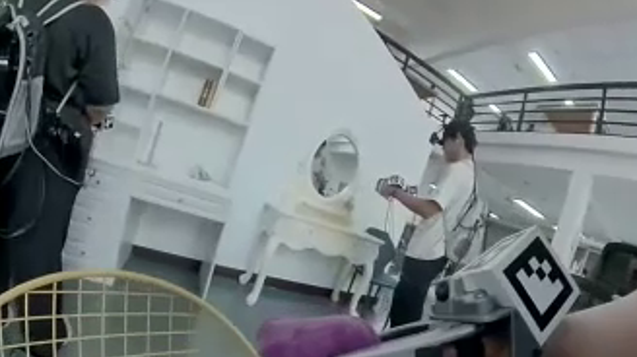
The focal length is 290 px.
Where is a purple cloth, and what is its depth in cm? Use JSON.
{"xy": [288, 340], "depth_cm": 20.0}
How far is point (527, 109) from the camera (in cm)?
371.2
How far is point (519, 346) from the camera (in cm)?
15.7
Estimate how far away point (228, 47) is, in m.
1.94
